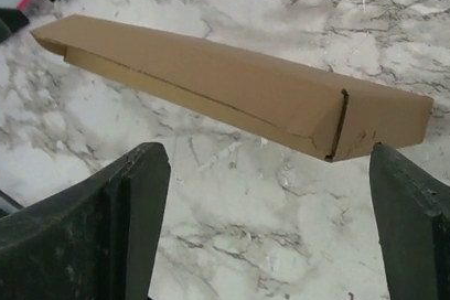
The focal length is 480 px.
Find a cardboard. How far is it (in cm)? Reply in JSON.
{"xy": [318, 111], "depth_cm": 19.3}
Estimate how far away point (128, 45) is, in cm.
26.2
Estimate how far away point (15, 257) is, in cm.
6.6
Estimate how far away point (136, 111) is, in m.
0.457
